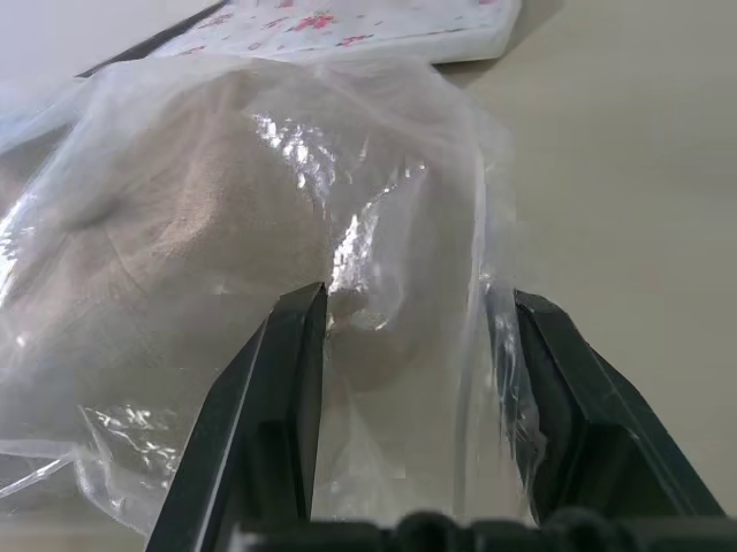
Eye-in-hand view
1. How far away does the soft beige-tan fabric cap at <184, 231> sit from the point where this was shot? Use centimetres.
11.1 cm
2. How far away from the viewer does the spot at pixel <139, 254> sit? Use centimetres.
10.8 cm
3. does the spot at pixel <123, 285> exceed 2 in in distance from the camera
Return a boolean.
True
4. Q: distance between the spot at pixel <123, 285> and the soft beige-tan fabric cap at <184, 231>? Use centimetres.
1.9 cm
